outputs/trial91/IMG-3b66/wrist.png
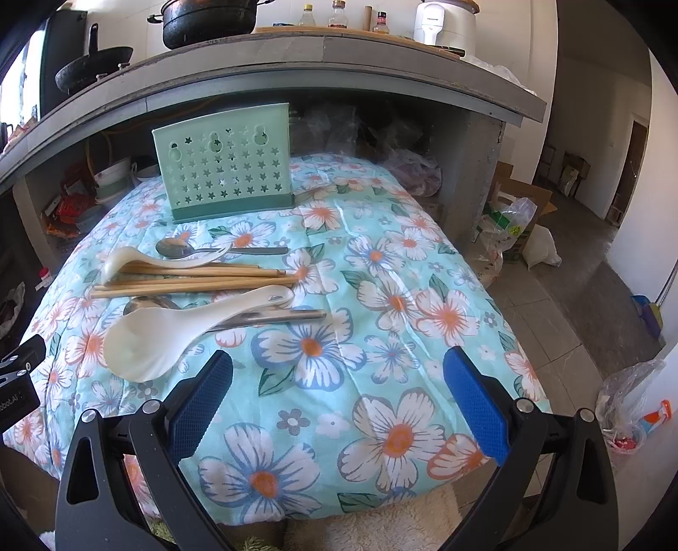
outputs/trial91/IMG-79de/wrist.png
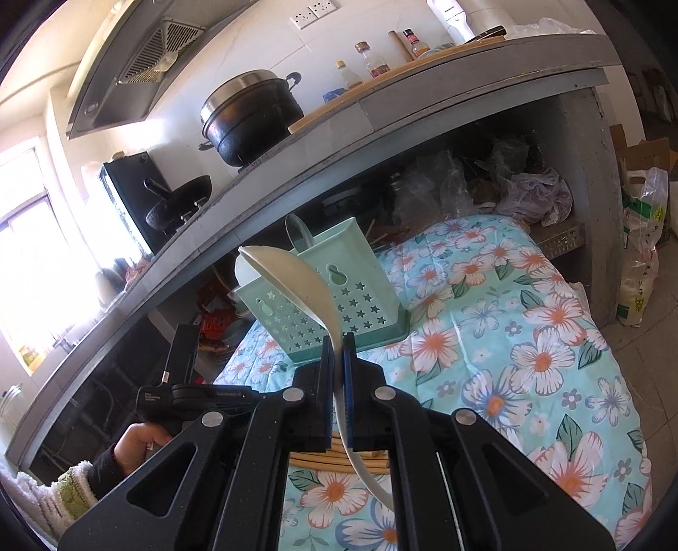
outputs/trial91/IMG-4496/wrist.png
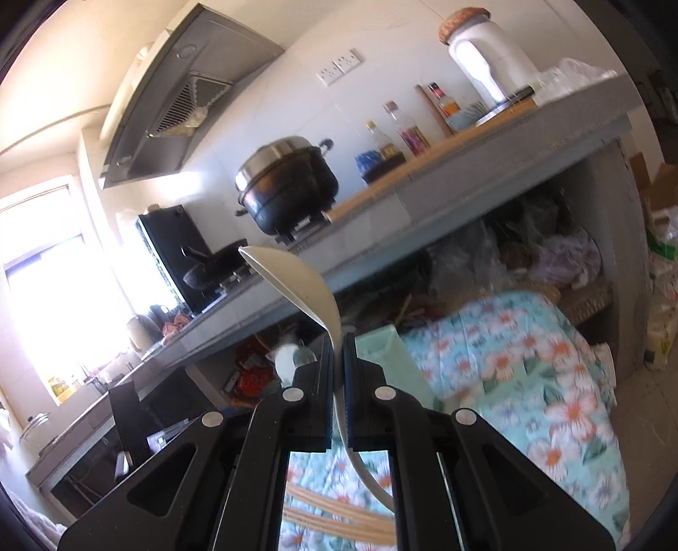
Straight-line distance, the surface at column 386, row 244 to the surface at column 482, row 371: 24.3 cm.
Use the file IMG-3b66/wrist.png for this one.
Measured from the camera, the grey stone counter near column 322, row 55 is 33.5 cm away.
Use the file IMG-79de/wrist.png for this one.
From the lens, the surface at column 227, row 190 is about 44.8 cm away.
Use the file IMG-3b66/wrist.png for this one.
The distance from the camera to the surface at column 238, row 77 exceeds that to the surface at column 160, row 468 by 32.3 cm.
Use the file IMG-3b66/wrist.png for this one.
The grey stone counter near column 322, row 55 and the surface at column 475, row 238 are 73.7 cm apart.
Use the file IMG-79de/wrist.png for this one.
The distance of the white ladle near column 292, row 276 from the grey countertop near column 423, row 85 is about 36.4 cm.
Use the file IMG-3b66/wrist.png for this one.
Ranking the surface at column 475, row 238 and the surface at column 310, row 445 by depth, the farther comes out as the surface at column 475, row 238.
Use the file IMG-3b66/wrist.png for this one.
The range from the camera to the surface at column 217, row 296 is 21.2 cm.
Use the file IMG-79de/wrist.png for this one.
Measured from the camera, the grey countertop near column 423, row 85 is 28.9 cm away.
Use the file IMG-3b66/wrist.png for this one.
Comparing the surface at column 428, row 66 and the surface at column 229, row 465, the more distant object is the surface at column 428, row 66.
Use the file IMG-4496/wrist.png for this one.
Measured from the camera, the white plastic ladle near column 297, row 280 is 11.8 cm away.
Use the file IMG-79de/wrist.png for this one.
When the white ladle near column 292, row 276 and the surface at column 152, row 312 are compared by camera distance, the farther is the surface at column 152, row 312.
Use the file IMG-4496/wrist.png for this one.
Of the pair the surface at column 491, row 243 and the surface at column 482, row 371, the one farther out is the surface at column 491, row 243.
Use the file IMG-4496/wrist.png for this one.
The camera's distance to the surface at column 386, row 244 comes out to 40.8 cm.
